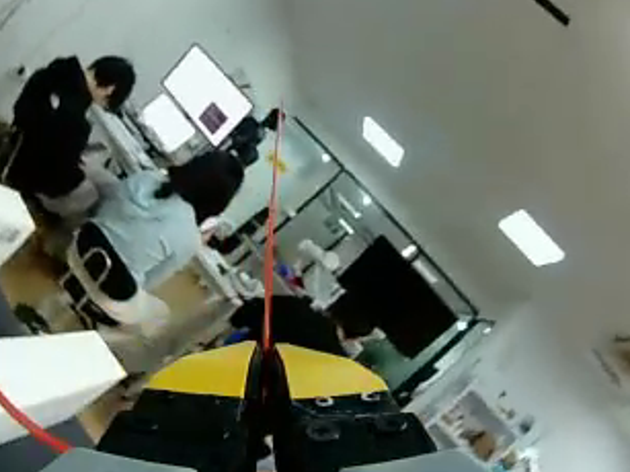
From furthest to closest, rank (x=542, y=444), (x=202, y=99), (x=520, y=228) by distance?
(x=542, y=444) → (x=520, y=228) → (x=202, y=99)

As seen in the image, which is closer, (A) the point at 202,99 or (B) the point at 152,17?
(A) the point at 202,99

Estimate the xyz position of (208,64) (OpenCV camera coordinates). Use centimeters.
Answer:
(-65.2, -104.8, 245.8)

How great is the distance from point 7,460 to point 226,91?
2432 mm

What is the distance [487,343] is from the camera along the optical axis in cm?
441.4

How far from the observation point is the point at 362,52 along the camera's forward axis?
3.552 metres

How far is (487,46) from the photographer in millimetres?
2185

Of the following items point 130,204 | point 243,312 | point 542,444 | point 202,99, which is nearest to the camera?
point 130,204

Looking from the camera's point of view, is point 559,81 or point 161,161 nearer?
point 559,81

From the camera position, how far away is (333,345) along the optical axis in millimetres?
1525

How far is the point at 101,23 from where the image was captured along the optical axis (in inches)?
97.88

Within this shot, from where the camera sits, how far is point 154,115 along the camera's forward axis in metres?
2.533

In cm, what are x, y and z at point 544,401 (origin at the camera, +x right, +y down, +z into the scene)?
(256.1, 192.9, 410.1)

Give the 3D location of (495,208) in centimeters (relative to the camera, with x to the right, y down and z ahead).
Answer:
(163.4, -19.7, 367.8)

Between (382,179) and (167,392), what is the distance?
5.924m

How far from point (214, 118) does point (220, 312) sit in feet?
3.966

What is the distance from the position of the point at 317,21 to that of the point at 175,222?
3117 millimetres

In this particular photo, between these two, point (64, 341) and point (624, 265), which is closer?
point (64, 341)

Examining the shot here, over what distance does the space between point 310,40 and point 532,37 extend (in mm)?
2848

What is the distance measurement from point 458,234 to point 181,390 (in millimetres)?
5212

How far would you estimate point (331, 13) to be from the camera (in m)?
3.387

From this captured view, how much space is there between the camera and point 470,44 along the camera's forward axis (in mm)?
2288

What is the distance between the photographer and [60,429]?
1.292 ft
